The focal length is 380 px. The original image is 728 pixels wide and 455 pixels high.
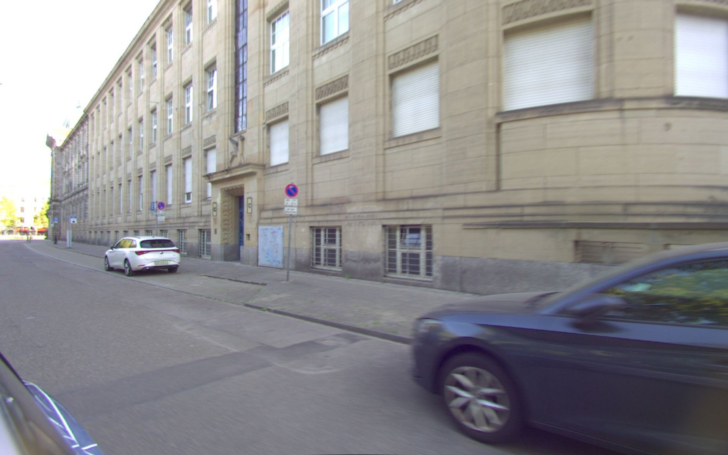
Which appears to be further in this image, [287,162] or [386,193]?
[287,162]

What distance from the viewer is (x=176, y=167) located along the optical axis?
22.8 m

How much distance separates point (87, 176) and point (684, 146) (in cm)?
5666

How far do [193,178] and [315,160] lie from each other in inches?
425

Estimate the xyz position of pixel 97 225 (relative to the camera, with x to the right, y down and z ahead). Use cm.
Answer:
(-2791, -4, 4042)

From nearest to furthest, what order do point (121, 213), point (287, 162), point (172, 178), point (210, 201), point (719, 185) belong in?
point (719, 185), point (287, 162), point (210, 201), point (172, 178), point (121, 213)

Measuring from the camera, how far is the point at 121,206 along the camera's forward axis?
32.7 metres

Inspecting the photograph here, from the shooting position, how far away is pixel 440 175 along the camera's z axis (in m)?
9.34

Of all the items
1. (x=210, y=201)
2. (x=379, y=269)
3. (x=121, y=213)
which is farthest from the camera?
(x=121, y=213)

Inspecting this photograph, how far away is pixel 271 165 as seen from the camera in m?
15.5

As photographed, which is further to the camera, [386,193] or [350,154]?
[350,154]

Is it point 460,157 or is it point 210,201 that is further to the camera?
point 210,201

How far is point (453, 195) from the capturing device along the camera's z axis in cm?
888

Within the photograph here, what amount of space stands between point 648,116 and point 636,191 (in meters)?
1.40

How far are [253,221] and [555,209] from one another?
1145 centimetres

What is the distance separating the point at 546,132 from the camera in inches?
302

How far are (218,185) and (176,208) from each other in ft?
21.1

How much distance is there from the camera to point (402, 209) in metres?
10.00

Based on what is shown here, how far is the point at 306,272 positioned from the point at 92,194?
42.3m

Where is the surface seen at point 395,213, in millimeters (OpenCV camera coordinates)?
(993, -333, 10103)

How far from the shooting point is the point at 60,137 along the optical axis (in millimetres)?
64989

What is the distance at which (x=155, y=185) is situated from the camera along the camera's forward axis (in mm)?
25609

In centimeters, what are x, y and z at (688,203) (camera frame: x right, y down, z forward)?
(614, -42, 703)
